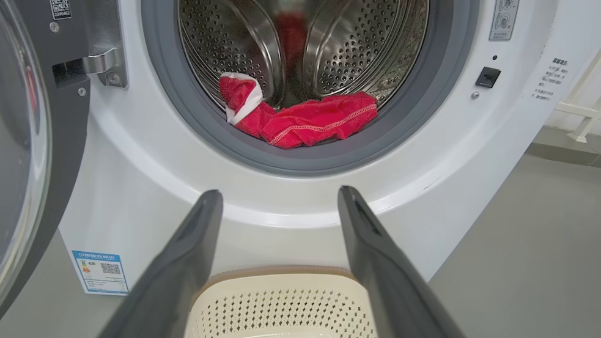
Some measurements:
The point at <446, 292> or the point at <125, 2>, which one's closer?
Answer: point at <125, 2>
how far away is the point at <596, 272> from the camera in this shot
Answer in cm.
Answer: 79.0
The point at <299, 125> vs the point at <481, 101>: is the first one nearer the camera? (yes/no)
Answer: no
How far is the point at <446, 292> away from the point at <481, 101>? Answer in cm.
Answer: 45.0
